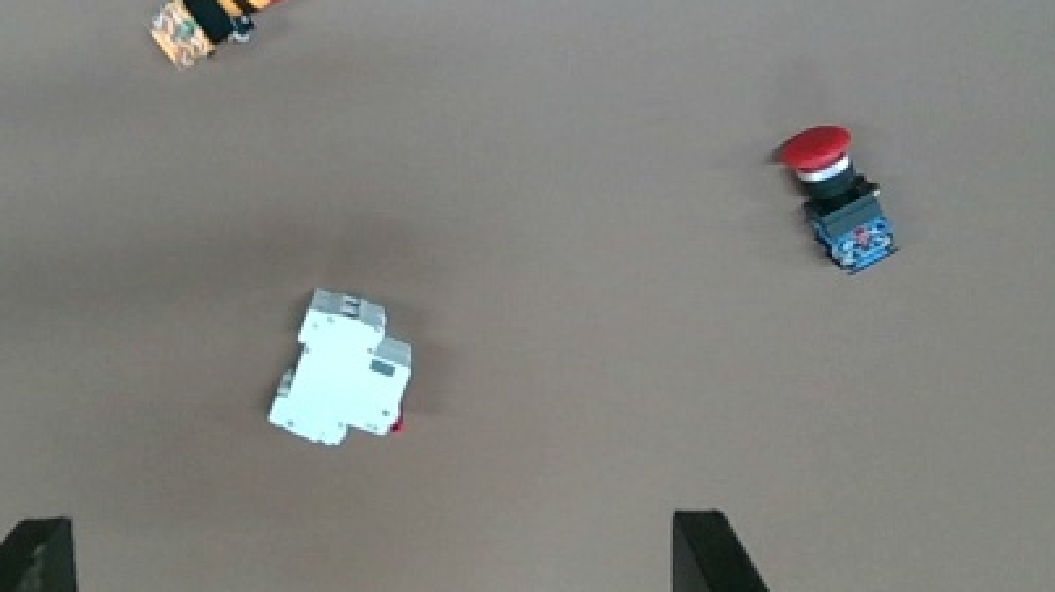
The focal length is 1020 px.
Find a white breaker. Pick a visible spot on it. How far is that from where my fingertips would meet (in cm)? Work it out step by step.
Where the fingertips would meet: at (373, 533), depth ≈ 16.4 cm
White breaker: at (336, 370), depth ≈ 56.9 cm
Forward = object depth − fingertip depth = 56.9 − 16.4 = 40.5 cm
Right of the fingertips ≈ -4.8 cm
Down from the fingertips ≈ 5.6 cm
Straight-line distance = √(forward² + right² + down²) = √(40.5² + (-4.8)² + 5.6²) = 41.2 cm
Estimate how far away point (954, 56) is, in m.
0.57
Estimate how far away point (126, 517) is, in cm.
62.5
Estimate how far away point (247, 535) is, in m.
0.63
